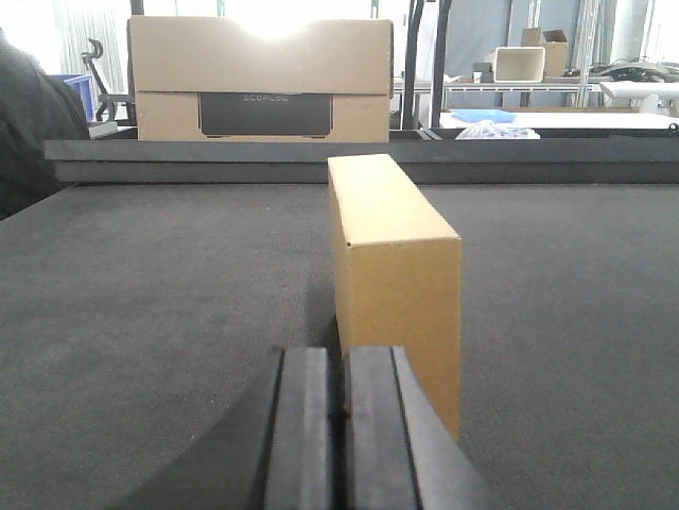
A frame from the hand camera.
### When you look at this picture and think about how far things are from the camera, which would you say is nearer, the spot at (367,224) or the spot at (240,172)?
spot at (367,224)

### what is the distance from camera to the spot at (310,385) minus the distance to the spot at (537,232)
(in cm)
-62.8

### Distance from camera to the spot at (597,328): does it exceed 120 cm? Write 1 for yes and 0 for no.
0

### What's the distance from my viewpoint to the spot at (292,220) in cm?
78.0

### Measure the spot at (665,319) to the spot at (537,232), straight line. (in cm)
25.6

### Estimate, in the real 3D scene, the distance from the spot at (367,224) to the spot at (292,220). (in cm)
52.2

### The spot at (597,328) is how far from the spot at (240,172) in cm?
70.0

